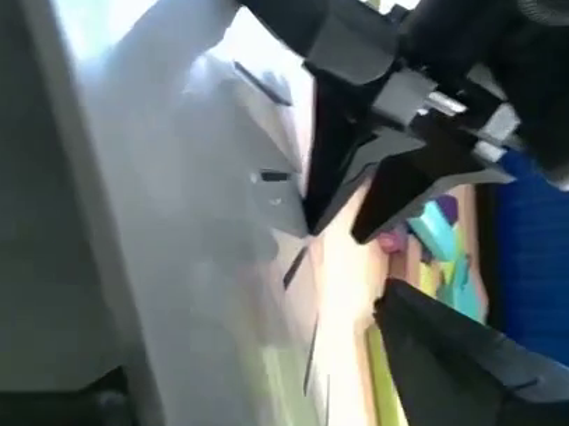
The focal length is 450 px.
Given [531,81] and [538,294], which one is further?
[538,294]

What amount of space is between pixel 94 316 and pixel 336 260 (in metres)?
0.154

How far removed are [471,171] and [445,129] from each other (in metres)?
0.023

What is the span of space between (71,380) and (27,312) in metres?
0.023

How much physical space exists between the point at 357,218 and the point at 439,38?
10.8 centimetres

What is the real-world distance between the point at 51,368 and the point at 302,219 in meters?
0.122

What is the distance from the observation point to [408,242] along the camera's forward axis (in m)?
0.345

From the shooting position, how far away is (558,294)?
47.6 cm

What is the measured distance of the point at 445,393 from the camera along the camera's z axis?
0.071m

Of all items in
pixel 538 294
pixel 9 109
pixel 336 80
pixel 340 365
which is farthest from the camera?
pixel 538 294

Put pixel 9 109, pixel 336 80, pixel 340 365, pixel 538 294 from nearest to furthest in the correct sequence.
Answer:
1. pixel 9 109
2. pixel 336 80
3. pixel 340 365
4. pixel 538 294

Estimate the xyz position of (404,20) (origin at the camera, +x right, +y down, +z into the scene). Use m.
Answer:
(0.044, -0.071, 0.167)

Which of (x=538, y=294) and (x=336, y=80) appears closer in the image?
(x=336, y=80)

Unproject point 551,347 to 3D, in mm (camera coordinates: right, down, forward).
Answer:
(284, 143, 476)

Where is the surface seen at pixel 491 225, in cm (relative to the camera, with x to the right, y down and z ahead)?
(25.0, 1.5, 54.7)

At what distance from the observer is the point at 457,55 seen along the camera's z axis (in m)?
0.157

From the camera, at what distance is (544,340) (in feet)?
1.581

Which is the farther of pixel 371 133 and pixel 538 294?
pixel 538 294

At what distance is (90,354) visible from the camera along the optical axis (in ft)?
0.418

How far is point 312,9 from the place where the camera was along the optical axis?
0.128 meters

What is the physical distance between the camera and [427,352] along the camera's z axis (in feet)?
0.249

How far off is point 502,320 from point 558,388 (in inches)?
20.45

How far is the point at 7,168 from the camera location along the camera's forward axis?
11.5 cm
